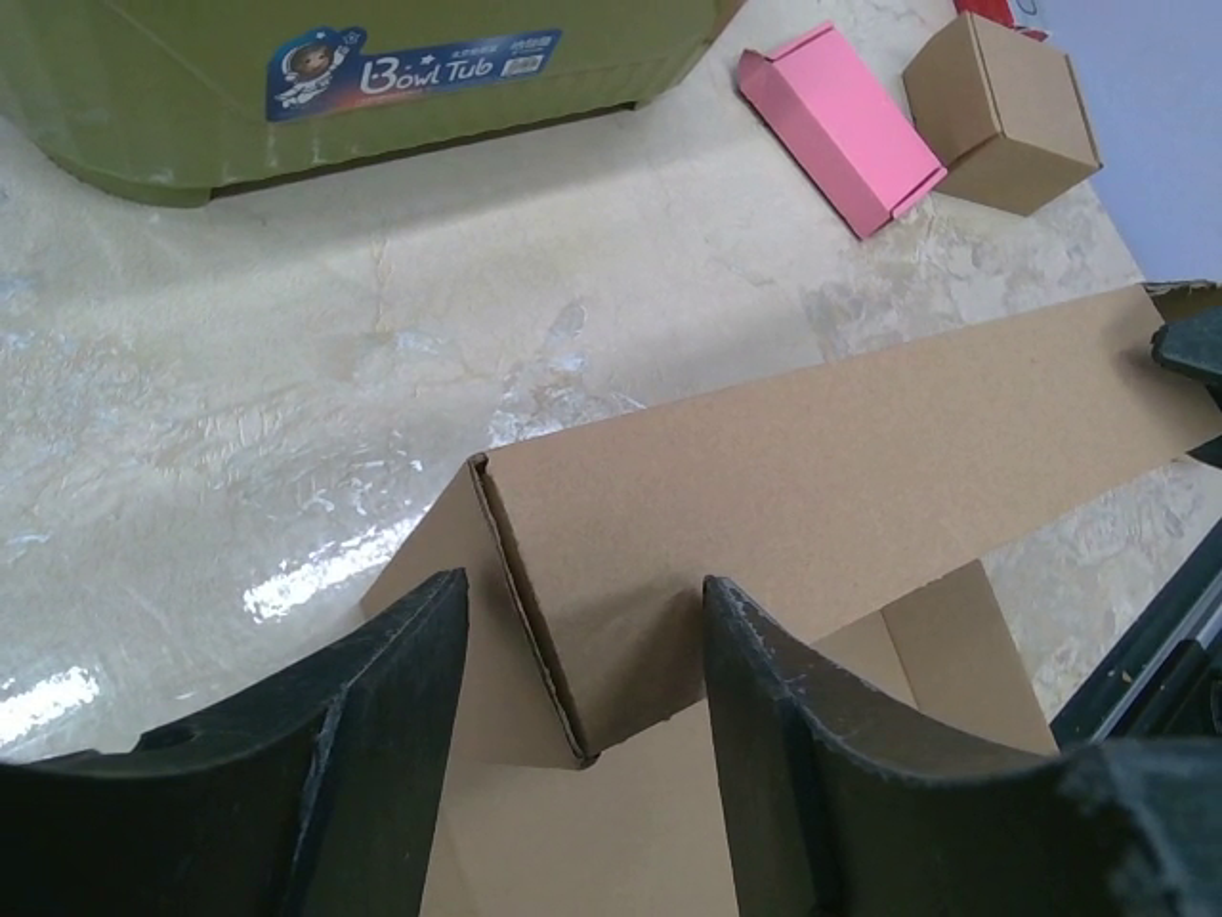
| nearest pick (the cardboard at pixel (833, 486), the pink block) | The cardboard. |
| the pink block major axis length | 5.1in. |
| farther from lens, the box at pixel (999, 109) or the green tub | The box. |
